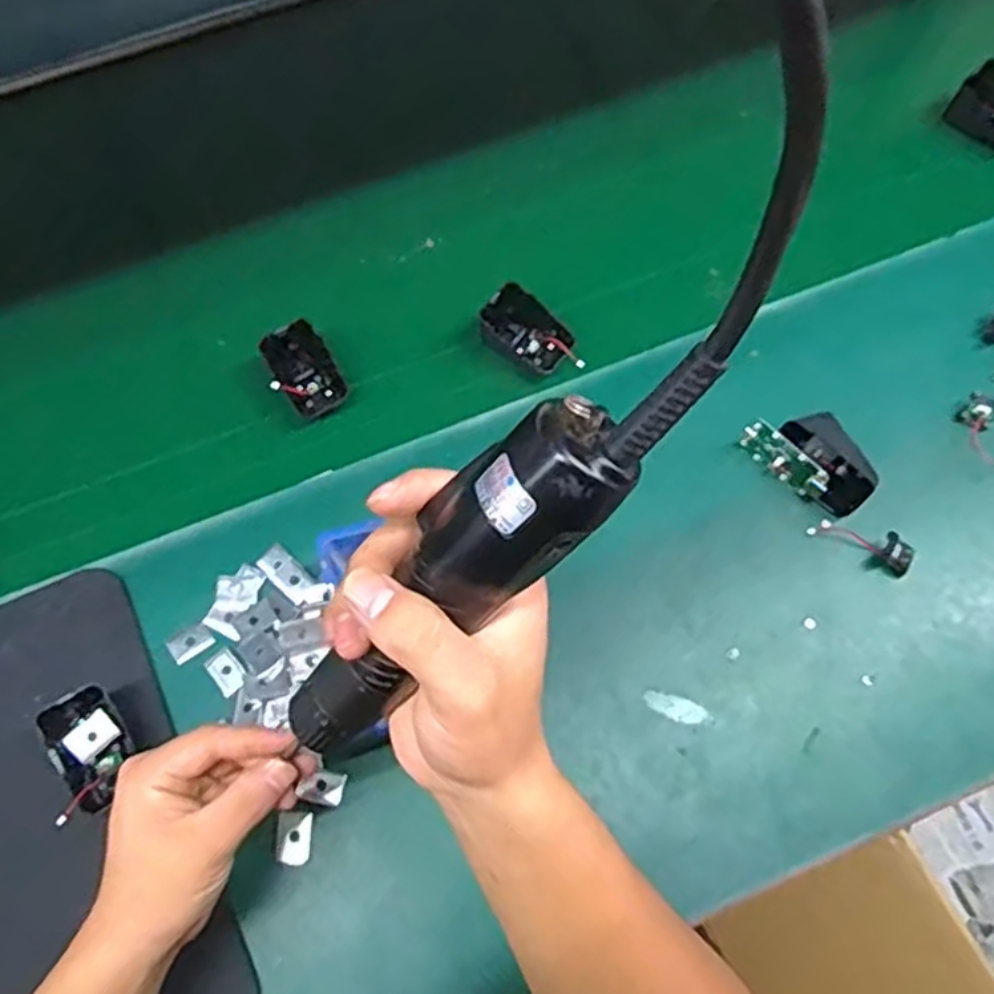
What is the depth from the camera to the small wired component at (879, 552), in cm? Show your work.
Edge pixels: (809, 527), (908, 571)
Physical span across the view: about 7.2 cm
Span in pixels = sqrt((908 - 809)^2 + (571 - 527)^2) = 108 px
Focal length: about 820 px
Distance from the camera = focal length * physical span / span in pixels = 820 * 7.2 / 108 = 54.7 cm
